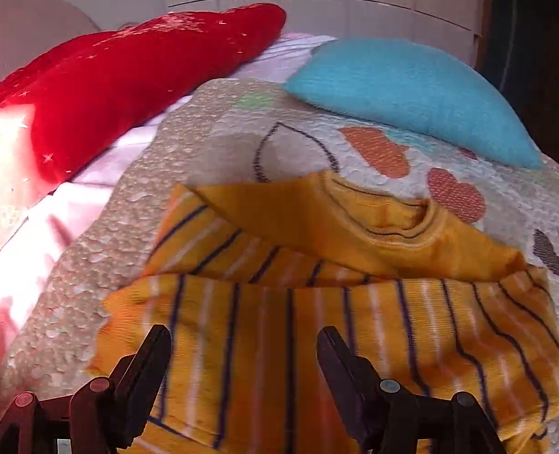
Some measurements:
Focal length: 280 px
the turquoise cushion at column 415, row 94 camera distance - 0.34 m
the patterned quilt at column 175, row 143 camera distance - 0.35 m
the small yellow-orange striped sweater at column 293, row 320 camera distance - 0.18 m
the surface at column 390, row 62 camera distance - 0.33 m
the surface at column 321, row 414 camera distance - 0.13 m
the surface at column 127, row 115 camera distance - 0.39 m
